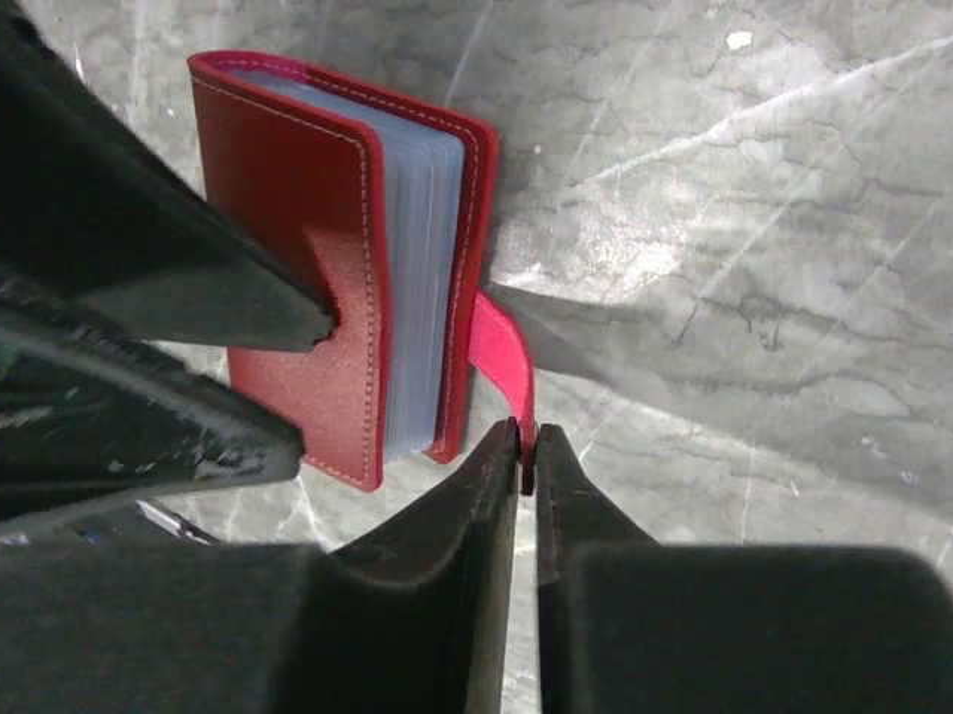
the red strap @ (499, 342) side-to-side offset:
left 0.8 centimetres
the card holder @ (292, 156) distance from fingertips:
8.2 centimetres
the red strap @ (499, 342) distance along gripper axis:
2.9 centimetres
